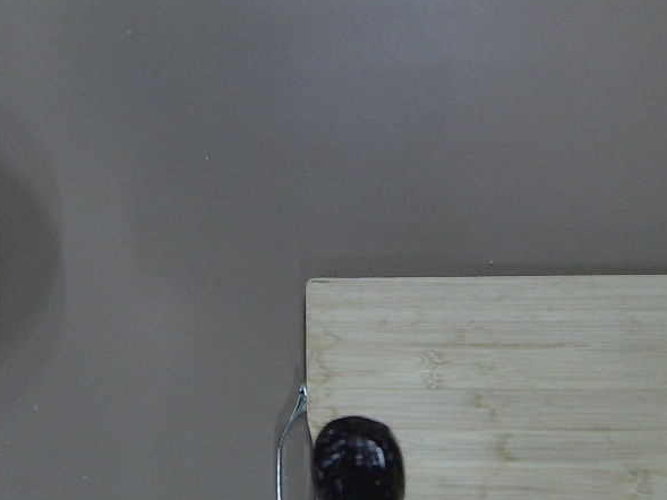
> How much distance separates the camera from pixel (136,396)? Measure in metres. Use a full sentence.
The distance between the lens and pixel (136,396) is 0.386 m.
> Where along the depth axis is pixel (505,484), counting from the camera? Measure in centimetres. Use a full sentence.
From the viewpoint of this photo, pixel (505,484) is 33.8 cm away.
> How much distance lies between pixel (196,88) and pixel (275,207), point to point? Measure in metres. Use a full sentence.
The straight-line distance between pixel (196,88) and pixel (275,207) is 0.106 m.
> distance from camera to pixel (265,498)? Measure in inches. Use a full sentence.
Pixel (265,498) has a depth from the camera of 15.1 in.
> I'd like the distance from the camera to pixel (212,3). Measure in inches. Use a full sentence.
Seen from the camera, pixel (212,3) lies at a depth of 15.3 in.
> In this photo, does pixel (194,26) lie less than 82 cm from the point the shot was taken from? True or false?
true
